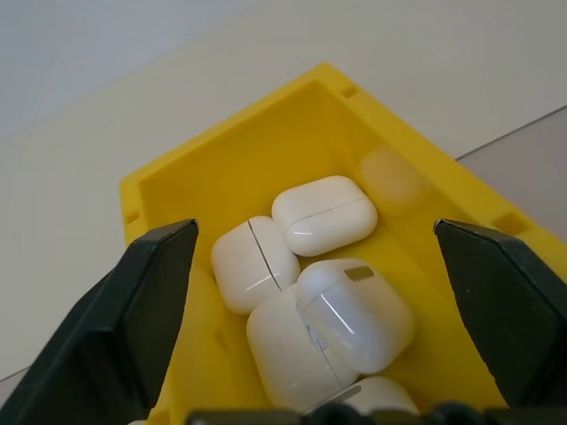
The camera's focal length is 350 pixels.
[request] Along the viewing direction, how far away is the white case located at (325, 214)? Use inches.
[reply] 6.6 in
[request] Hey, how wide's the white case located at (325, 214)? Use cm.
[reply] 4.6 cm
